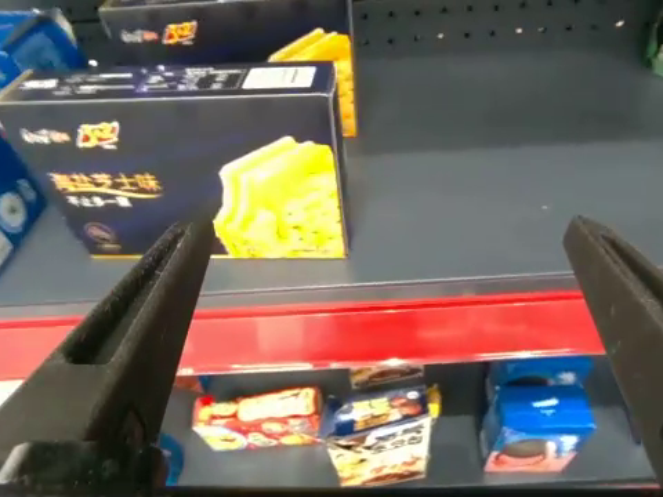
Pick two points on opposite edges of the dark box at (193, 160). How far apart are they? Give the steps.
Actual span ≈ 15.8 cm
Opposite edges: (26, 160), (343, 160)
Span in pixels = 343 - 26 = 317 px
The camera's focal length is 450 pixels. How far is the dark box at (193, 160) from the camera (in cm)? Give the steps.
Depth = focal length * actual span / span in pixels = 450 * 15.8 / 317 = 22.4 cm
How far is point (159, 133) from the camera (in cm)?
20.9
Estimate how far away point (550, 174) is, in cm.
30.9
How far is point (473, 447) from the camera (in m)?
0.59
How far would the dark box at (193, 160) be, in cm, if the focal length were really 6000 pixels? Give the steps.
Depth = focal length * actual span / span in pixels = 6000 * 15.8 / 317 = 299.1 cm
